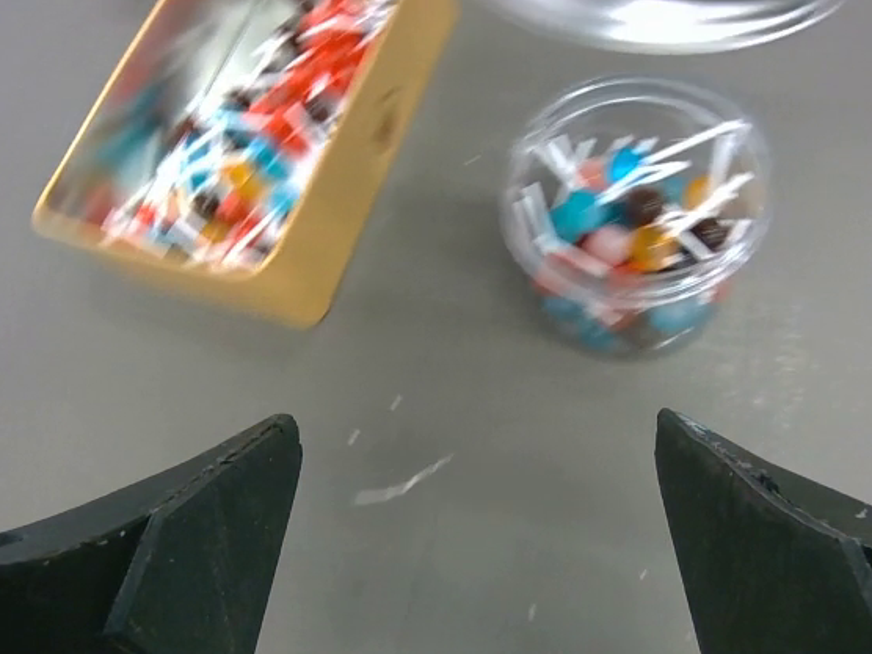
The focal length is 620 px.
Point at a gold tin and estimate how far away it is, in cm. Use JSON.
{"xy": [353, 193], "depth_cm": 25.9}
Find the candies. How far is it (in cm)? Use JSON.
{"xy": [628, 232], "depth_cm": 20.3}
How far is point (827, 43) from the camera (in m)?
0.269
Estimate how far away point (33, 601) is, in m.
0.062
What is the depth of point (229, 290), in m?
0.241
